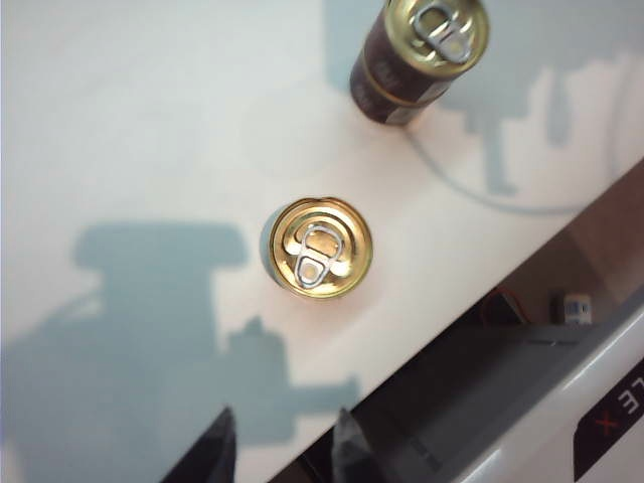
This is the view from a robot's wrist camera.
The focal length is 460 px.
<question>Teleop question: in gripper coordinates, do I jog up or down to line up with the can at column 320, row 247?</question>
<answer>down</answer>
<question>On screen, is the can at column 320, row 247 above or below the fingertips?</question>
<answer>above</answer>
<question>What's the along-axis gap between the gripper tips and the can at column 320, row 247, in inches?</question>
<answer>5.5</answer>
